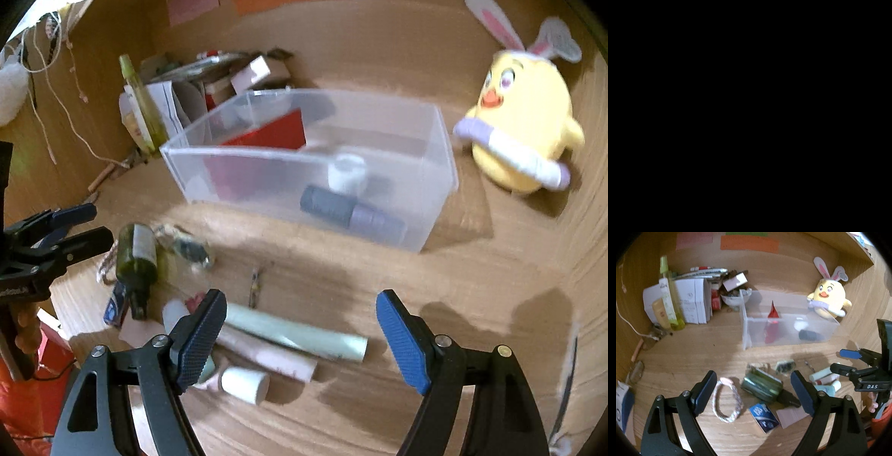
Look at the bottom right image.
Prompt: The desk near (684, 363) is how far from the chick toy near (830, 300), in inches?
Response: approximately 19.3 in

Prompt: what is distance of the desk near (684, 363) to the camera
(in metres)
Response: approximately 0.185 m

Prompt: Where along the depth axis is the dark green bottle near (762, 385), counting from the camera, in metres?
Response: approximately 0.132 m

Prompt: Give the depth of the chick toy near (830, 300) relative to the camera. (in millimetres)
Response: approximately 301 mm

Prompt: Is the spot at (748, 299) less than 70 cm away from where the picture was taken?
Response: yes

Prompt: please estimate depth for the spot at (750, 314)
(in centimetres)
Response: approximately 32.7 cm

